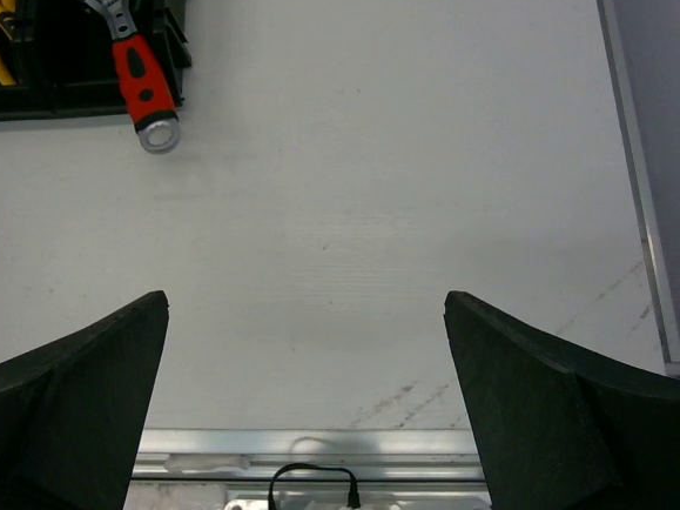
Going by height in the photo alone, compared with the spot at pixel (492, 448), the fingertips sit higher.
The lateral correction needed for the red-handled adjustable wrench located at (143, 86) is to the left.
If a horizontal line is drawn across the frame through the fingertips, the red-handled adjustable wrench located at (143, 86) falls above it.
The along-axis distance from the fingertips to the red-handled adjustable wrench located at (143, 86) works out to 0.25m.
